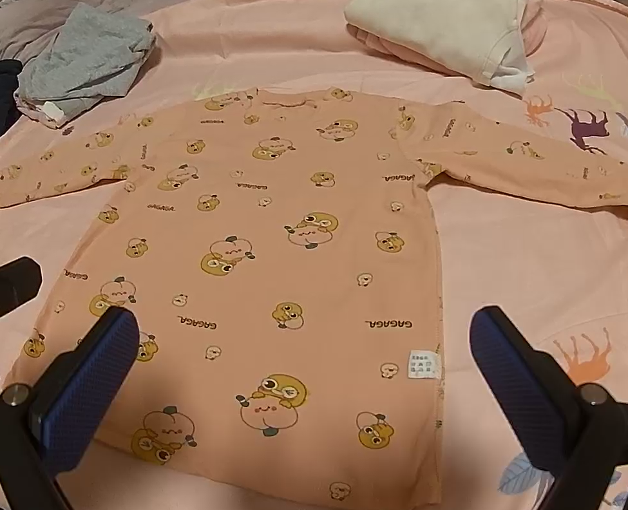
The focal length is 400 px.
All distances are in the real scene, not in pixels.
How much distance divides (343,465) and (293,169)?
11.61 inches

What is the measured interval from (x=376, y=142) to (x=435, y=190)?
3.67 inches

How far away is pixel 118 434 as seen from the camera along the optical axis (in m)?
0.250

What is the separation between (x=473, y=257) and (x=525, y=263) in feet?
0.162

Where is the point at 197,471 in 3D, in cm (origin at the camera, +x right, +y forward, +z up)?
(-7.8, 23.6, -15.2)

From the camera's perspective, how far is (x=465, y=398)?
255 mm

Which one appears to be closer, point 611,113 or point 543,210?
point 543,210

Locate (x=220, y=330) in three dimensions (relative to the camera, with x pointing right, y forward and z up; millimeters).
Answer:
(-73, 307, -61)

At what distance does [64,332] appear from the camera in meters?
0.305

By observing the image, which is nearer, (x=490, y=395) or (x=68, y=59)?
(x=490, y=395)

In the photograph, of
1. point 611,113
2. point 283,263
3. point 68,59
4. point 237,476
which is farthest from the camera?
point 68,59

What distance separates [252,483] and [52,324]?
0.232 meters

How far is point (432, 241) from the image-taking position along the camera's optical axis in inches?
13.41

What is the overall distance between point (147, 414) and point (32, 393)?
0.720 feet

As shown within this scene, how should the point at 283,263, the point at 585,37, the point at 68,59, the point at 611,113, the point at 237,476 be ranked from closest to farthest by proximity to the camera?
the point at 237,476, the point at 283,263, the point at 611,113, the point at 585,37, the point at 68,59

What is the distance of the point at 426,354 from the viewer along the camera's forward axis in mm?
279

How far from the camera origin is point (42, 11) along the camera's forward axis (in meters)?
0.694

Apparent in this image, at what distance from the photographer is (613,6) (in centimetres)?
52.5

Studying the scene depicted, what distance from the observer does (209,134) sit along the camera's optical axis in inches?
18.72

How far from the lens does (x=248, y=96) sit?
0.526 metres

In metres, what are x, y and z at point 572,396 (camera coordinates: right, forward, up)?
(0.057, 0.072, -0.034)

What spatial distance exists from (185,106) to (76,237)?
258 millimetres

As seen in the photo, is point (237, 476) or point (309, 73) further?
point (309, 73)
